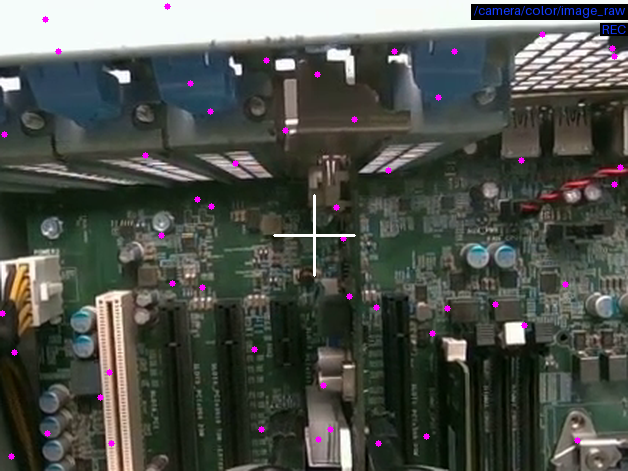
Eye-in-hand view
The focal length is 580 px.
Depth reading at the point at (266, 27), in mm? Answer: About 63 millimeters from the camera.
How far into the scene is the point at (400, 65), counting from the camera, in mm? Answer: It's about 104 millimeters away.
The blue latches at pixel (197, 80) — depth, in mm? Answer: Maybe 91 millimeters.
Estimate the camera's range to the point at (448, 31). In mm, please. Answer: About 64 millimeters.
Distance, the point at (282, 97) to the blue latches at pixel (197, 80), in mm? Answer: Just about 18 millimeters.
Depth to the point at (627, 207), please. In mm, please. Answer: It's 214 millimeters away.
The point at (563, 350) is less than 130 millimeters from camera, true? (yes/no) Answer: no
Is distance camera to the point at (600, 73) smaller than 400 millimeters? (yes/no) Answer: yes
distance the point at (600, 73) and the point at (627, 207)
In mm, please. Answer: Looks like 77 millimeters.
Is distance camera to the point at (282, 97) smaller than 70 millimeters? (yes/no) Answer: no
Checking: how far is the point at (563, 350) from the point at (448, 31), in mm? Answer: It's about 183 millimeters.
